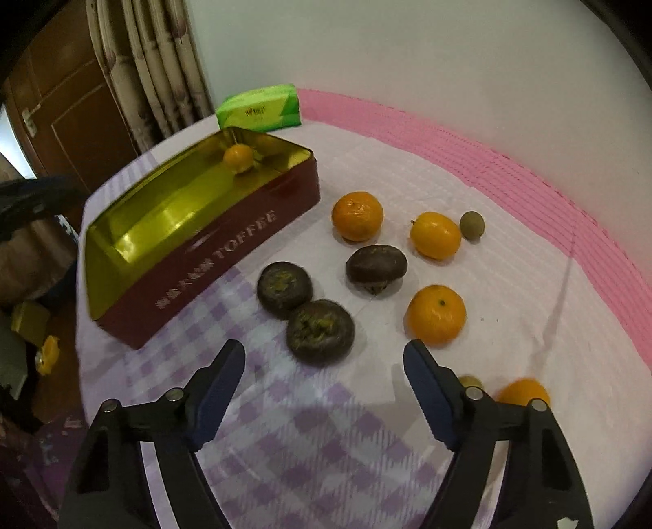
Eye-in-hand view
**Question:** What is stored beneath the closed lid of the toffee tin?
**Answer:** The tin has no lid on; it is open.

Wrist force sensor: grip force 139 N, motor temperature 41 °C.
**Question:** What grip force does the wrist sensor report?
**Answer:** 139 N

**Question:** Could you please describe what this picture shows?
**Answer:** Black gripper jaws reach over a cloth-covered table on which assorted produce lies beside a rectangular metal container, with a curtain and a wooden door in the background.

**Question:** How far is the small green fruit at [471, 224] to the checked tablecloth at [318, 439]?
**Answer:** 7.8 in

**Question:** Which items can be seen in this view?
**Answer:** In view are a tin, orange fruits, dark mushroom-like items, small green fruits, a green packet, a tablecloth, a curtain, a door and black gripper jaws.

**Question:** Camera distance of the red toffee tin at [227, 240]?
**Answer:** 7.1 in

